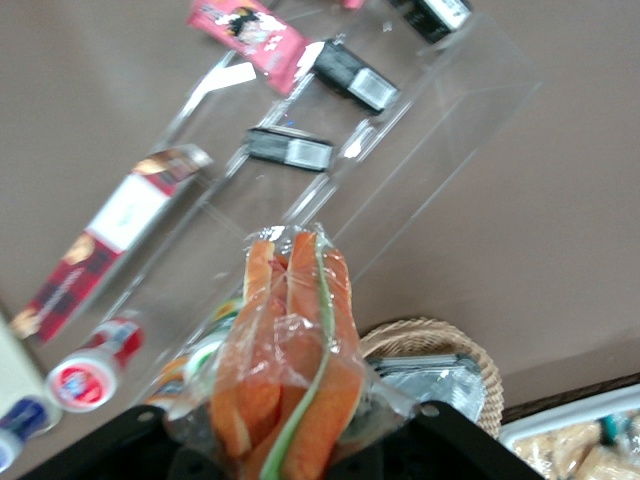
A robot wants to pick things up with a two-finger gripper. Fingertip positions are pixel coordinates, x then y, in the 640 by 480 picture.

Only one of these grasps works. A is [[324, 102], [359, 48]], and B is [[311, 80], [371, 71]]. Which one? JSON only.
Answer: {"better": "A", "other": "too_narrow"}

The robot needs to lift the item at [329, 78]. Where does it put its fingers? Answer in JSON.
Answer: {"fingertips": [[334, 108], [367, 56]]}

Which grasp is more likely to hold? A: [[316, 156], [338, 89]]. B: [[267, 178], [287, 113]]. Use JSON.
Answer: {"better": "B", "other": "finger_hits_object"}

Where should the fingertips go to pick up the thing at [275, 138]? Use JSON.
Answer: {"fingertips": [[284, 175], [295, 121]]}

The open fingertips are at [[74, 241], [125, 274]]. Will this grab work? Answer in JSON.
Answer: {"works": true}

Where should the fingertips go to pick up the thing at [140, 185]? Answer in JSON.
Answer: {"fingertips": [[80, 229], [131, 268]]}

